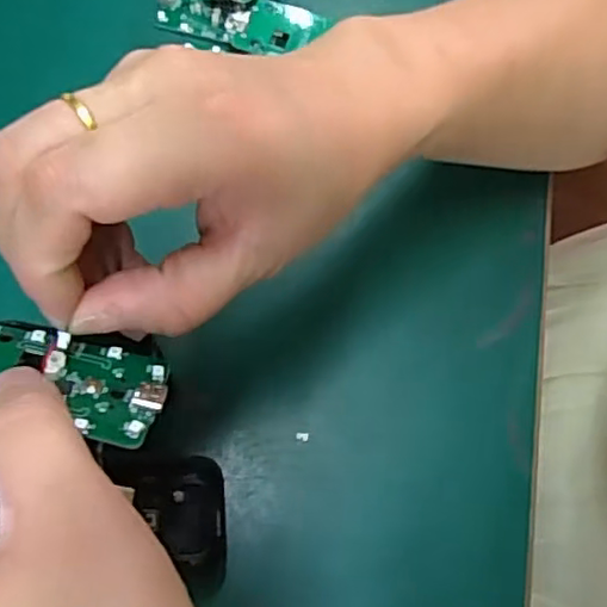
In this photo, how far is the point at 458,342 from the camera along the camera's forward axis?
0.313 meters

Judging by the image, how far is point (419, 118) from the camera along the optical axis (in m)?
0.220

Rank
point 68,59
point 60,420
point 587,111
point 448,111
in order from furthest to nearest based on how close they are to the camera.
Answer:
point 68,59 > point 587,111 > point 448,111 > point 60,420

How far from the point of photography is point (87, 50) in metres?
0.370

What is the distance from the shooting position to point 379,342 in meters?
0.312

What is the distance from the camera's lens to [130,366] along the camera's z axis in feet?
0.647

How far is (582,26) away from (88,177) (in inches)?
7.99

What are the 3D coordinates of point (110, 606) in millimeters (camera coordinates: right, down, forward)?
(-37, 58, 134)

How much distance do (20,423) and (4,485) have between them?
1.3cm

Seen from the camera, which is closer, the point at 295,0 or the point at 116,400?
the point at 116,400

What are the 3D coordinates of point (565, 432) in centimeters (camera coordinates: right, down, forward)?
(10.8, 5.3, 30.3)

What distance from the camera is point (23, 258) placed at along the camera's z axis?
16.5 cm

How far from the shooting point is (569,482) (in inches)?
11.54

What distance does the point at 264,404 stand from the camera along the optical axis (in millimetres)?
301

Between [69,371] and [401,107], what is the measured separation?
0.122 metres

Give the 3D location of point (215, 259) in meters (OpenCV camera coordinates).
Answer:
(-0.024, -0.012, 0.191)

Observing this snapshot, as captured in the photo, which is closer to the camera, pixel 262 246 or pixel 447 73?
pixel 262 246

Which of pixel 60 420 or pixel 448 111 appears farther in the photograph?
pixel 448 111

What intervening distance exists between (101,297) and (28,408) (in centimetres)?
3.9

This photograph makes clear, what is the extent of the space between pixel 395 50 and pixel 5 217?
126mm

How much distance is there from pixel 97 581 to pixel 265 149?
0.102m

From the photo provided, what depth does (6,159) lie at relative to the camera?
6.40 inches

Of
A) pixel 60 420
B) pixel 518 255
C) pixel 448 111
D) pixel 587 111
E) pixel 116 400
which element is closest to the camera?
pixel 60 420
